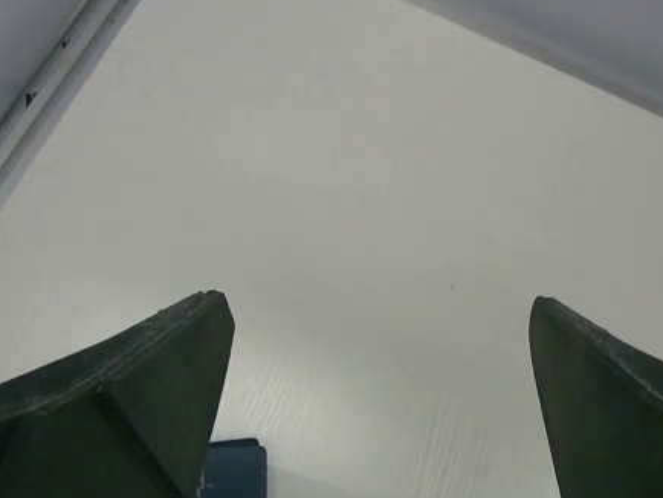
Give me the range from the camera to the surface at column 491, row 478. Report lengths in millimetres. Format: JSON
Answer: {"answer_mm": 483}
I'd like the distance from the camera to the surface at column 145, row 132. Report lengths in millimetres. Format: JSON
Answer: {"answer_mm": 546}
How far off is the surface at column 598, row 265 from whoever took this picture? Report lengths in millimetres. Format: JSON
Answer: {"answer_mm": 570}
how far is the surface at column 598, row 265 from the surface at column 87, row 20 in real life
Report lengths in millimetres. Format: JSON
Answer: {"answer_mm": 545}
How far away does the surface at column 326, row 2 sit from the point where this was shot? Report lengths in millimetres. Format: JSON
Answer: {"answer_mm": 629}
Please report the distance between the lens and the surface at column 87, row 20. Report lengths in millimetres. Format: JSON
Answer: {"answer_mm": 598}
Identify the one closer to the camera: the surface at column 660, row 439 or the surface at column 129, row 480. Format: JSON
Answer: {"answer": "surface at column 660, row 439"}
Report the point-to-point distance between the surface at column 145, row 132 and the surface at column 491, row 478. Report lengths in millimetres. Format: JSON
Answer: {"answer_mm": 414}
